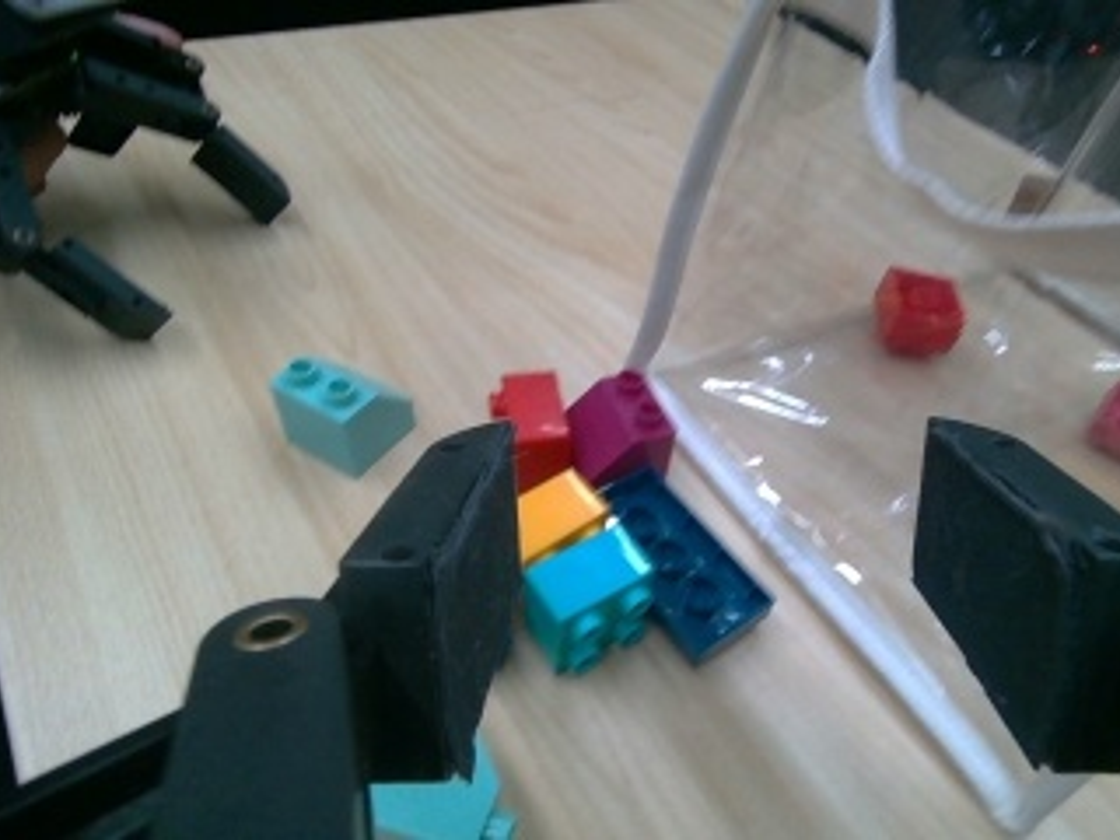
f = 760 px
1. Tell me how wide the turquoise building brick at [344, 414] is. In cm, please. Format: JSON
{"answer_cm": 4.4}
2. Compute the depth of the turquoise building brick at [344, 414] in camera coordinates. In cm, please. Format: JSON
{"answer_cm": 24.1}
